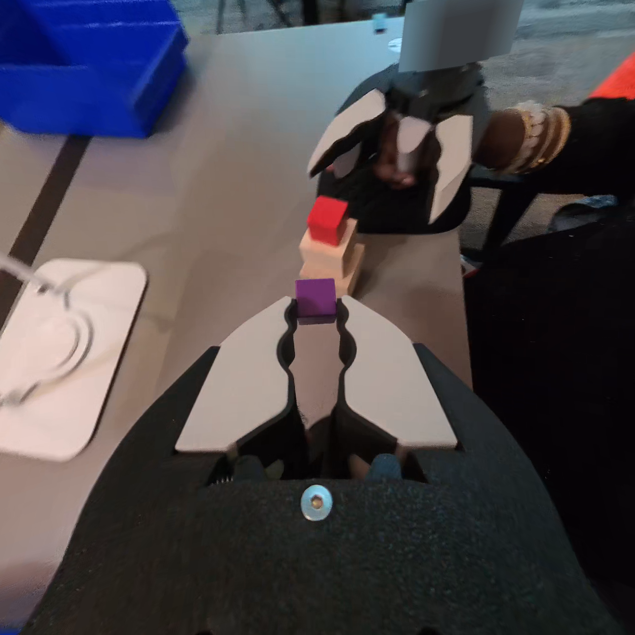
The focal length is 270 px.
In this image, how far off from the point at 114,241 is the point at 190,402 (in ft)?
1.320

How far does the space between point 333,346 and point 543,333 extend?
0.211 m

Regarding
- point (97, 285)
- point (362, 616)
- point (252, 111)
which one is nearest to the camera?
point (362, 616)

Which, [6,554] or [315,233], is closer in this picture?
[315,233]

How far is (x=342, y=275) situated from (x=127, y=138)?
45.8cm

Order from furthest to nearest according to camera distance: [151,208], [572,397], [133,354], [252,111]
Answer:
[252,111]
[151,208]
[133,354]
[572,397]

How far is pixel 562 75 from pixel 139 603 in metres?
2.152

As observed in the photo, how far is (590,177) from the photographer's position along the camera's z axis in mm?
333

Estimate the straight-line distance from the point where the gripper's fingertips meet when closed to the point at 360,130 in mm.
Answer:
183

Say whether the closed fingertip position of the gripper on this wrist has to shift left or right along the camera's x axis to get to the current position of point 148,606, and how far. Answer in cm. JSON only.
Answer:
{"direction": "left", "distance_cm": 2.4}

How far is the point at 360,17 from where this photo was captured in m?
1.601

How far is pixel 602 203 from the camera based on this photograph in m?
0.436

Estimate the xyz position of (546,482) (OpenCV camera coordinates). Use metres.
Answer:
(0.211, 0.151, 0.245)

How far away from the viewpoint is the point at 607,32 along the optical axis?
1358mm

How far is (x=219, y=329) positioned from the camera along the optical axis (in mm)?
309

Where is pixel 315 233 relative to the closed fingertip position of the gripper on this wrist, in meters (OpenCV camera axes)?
(-0.002, -0.060, 0.073)

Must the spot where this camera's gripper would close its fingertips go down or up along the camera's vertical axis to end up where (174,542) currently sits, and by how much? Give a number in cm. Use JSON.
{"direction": "down", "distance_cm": 4.7}

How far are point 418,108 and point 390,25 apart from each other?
15.40 inches

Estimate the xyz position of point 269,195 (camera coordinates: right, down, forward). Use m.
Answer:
(-0.065, -0.167, 0.365)

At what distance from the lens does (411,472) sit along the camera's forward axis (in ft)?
0.207

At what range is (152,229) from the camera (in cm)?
36.8

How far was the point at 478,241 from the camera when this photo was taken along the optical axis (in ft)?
3.510

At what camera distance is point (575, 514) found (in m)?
0.232

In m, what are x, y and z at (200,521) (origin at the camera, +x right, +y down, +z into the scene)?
(-0.021, 0.036, 0.047)

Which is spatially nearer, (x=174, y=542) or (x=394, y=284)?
(x=174, y=542)

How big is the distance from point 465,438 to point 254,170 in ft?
1.371

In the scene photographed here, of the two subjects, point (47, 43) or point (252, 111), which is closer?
point (252, 111)
